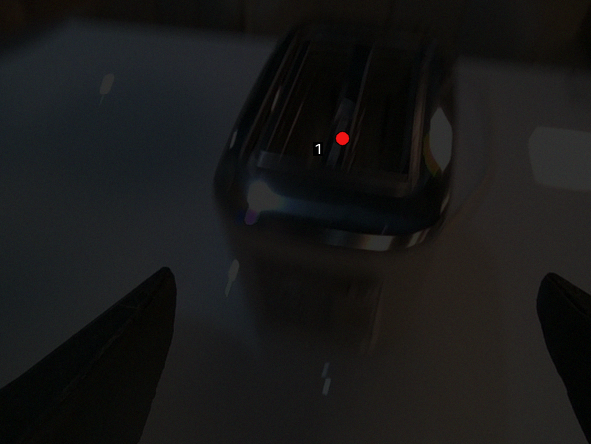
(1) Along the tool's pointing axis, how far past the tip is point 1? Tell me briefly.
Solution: Around 0.195 m forward.
